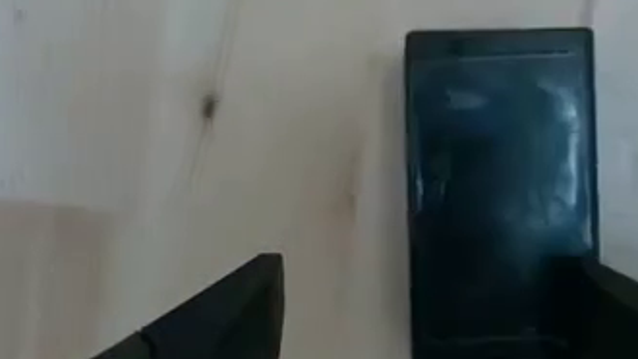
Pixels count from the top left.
Q: In the hand cam, gripper up or down to aim squarely at the small black block near 499,192? Reply in plain English.
A: In the wrist camera image, pointing straight at the small black block near 499,192 requires the gripper to move up.
Q: How far does the small black block near 499,192 lie from the point of view of this shot? Give it in cm. Round it. Reply in plain English.
A: Measured from the camera, the small black block near 499,192 is 10 cm away.
Q: can u tell if the small black block near 499,192 is left or right of gripper
Reply in plain English.
A: To center on the small black block near 499,192, the arm must translate right.
